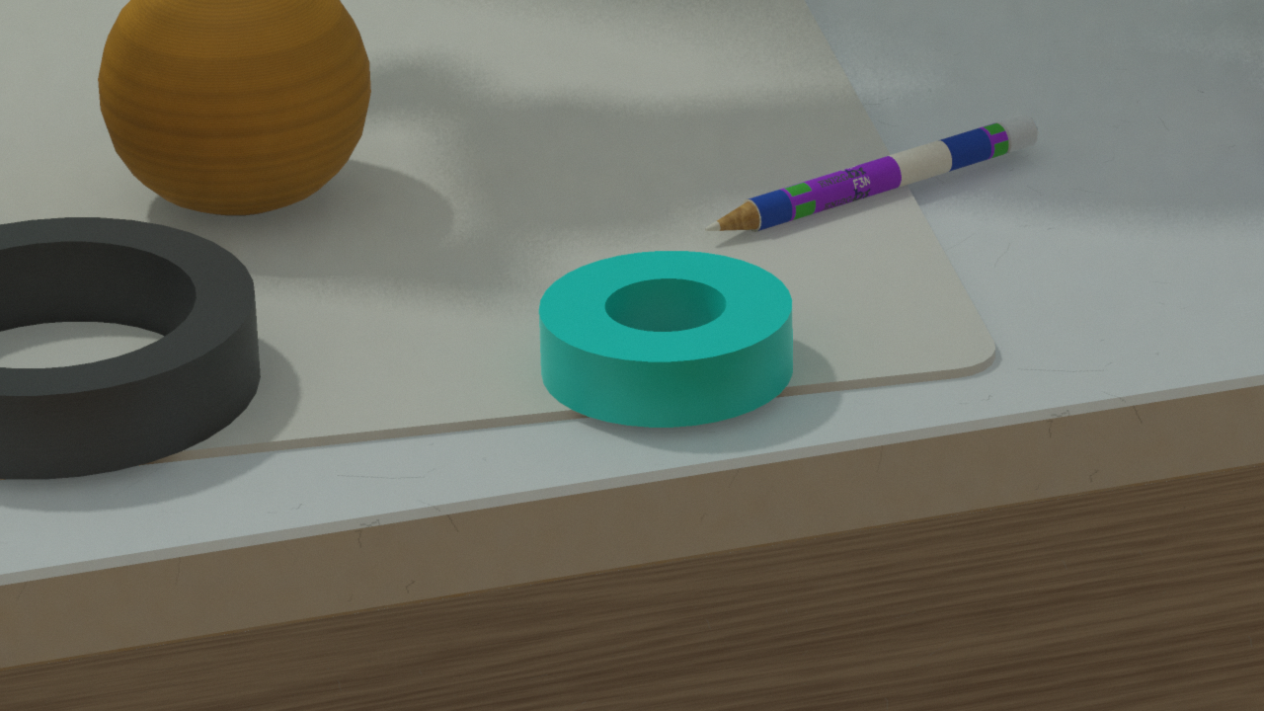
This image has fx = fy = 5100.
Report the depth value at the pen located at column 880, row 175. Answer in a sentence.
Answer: The pen located at column 880, row 175 has a depth from the camera of 1.44 metres.
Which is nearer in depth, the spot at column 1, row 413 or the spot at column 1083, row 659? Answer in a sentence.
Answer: Looking at the spot at column 1, row 413 and the spot at column 1083, row 659, what sits nearer the lens is the spot at column 1, row 413.
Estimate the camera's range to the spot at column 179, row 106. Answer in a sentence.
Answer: The spot at column 179, row 106 has a depth from the camera of 1.40 metres.
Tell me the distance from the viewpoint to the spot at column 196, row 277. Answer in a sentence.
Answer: From where the picture was taken, the spot at column 196, row 277 is about 1.35 metres away.
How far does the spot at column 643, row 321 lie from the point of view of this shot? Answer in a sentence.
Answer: From where the picture was taken, the spot at column 643, row 321 is about 1.36 metres away.
